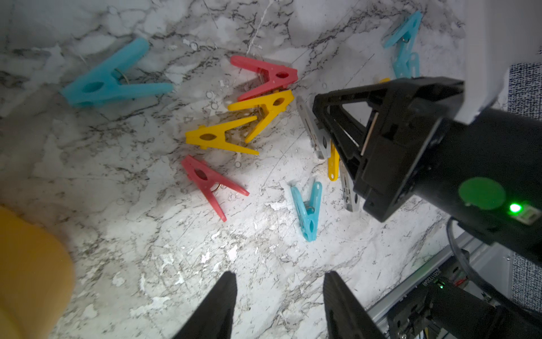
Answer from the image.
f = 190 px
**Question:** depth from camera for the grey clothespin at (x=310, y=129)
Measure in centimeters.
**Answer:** About 17.6 centimetres

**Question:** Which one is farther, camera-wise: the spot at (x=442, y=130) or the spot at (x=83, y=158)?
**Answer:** The spot at (x=83, y=158)

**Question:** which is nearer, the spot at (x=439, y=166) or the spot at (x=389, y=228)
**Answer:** The spot at (x=439, y=166)

